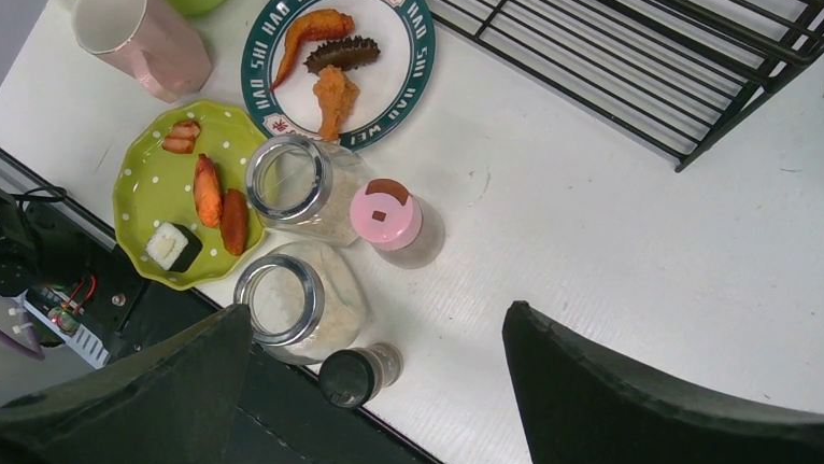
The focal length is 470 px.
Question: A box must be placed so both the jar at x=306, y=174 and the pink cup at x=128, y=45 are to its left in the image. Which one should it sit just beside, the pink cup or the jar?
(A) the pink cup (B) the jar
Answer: B

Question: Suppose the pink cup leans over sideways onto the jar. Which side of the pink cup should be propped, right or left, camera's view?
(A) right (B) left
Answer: A

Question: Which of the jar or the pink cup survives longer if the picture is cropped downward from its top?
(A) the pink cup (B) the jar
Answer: B

